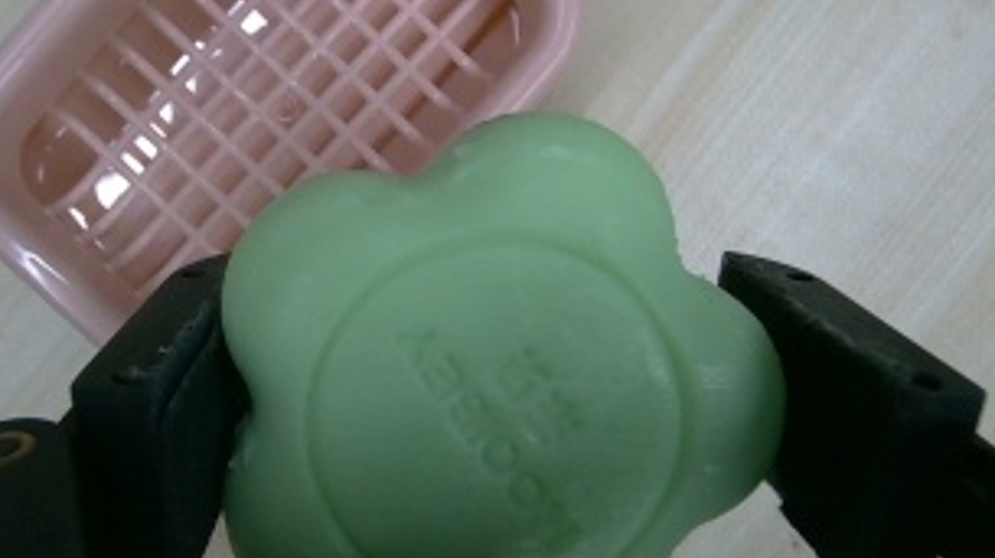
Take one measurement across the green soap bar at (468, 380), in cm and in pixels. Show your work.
Real span: about 5.8 cm
Endpoints: (246, 380), (781, 380)
Span in pixels = 781 - 246 = 535 px
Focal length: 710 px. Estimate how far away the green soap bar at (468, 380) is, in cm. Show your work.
Depth = focal length * real span / span in pixels = 710 * 5.8 / 535 = 7.7 cm
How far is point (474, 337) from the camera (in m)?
0.070
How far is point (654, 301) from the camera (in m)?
0.072
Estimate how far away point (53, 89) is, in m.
0.147
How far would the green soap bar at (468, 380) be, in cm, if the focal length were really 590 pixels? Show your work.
Depth = focal length * real span / span in pixels = 590 * 5.8 / 535 = 6.4 cm
